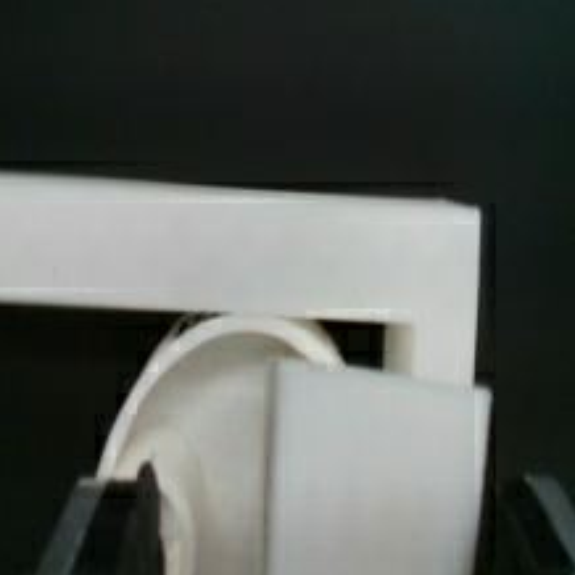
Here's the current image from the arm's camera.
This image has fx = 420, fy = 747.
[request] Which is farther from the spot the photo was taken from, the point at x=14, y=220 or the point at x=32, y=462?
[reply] the point at x=32, y=462
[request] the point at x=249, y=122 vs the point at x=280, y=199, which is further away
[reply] the point at x=249, y=122
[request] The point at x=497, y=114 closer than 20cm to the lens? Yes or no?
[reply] yes
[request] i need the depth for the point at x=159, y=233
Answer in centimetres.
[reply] approx. 12.3cm
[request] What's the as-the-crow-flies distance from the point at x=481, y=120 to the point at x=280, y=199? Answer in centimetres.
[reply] approx. 8.2cm
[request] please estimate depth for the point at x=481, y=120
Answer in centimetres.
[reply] approx. 15.5cm
